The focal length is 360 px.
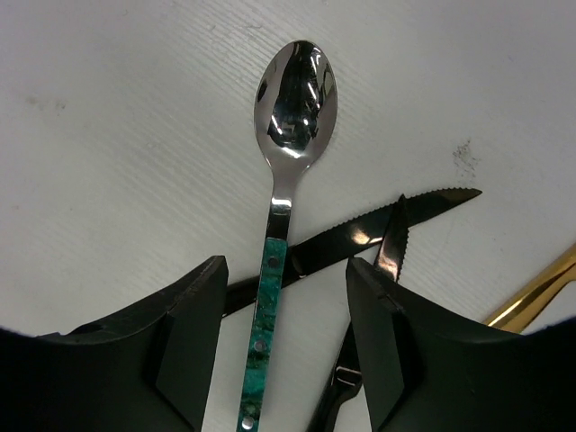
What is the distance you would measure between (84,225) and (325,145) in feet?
0.456

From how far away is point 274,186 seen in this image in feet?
0.619

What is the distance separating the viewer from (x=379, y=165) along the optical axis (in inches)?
7.51

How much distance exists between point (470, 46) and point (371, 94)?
2.25 inches

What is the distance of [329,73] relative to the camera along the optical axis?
0.168m

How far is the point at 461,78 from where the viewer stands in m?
0.186

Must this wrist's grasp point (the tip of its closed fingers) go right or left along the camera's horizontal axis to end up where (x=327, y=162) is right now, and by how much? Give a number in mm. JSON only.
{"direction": "right", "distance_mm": 23}

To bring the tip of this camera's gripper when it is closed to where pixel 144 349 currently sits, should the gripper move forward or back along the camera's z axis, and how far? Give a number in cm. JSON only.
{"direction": "back", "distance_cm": 8.1}

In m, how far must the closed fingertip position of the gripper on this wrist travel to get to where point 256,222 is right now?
0.050

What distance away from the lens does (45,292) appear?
7.85 inches

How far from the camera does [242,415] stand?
0.633ft

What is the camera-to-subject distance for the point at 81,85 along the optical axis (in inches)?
7.37

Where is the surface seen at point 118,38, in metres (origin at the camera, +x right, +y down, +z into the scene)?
(-0.088, -0.093, 0.184)

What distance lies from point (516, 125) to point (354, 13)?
0.105m

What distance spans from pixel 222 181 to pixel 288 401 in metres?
0.133

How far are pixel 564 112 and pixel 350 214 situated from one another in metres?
0.126

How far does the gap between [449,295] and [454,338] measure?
155 mm

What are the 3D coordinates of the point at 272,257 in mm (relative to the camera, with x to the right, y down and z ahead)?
(-6, 22, 183)

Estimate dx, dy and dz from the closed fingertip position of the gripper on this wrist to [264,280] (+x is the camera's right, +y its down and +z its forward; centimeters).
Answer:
(-1.1, 1.3, 3.5)

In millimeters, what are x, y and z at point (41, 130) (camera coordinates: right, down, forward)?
(-132, -45, 190)

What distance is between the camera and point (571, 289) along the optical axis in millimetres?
198

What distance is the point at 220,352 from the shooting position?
20.3cm
